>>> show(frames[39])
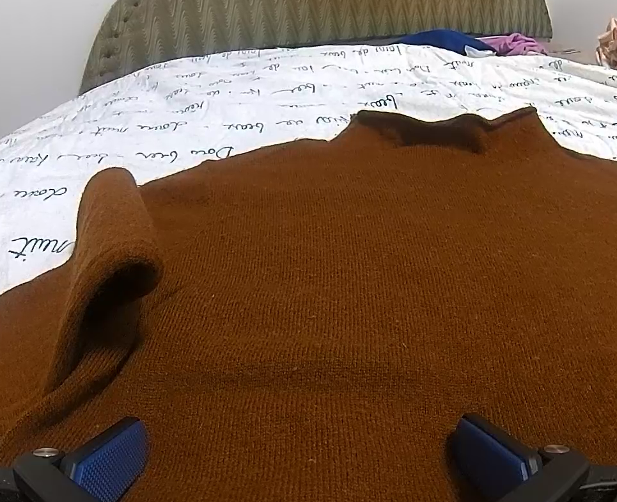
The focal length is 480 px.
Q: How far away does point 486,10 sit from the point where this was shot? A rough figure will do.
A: 174 cm
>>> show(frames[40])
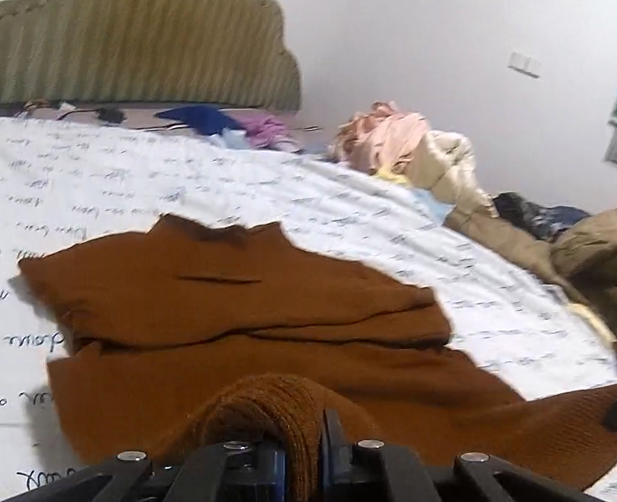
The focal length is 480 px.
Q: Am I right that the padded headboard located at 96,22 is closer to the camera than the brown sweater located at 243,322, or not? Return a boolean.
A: false
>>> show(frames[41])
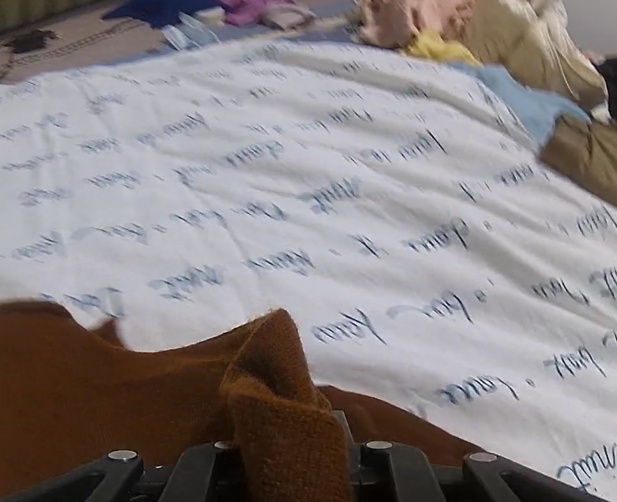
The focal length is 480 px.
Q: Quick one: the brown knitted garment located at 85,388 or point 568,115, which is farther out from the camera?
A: point 568,115
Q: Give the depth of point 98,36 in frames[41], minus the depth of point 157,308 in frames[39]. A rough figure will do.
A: 67 cm
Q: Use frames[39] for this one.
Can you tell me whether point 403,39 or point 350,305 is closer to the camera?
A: point 350,305
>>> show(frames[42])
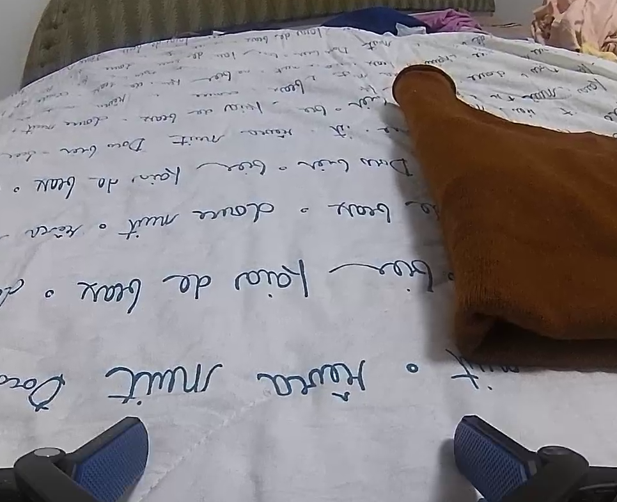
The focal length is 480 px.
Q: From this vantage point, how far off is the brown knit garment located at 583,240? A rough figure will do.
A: 20 cm
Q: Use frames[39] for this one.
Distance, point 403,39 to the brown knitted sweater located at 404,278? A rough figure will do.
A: 123 cm
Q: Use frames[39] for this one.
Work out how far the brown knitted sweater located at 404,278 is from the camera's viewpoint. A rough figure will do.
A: 20 cm
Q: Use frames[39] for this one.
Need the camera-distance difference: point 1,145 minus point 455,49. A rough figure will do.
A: -57 cm
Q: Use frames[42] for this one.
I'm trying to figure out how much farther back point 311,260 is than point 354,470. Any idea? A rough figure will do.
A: 10 cm
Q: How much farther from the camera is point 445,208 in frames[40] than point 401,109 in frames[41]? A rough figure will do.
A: 61 cm
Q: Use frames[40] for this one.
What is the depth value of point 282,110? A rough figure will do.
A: 258 cm
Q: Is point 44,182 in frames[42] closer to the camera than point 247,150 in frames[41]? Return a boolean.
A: true
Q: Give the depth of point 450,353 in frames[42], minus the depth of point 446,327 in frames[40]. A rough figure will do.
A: -34 cm
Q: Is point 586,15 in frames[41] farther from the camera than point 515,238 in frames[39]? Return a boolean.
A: true
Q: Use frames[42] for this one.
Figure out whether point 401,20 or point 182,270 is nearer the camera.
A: point 182,270
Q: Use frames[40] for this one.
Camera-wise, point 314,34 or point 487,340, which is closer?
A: point 487,340
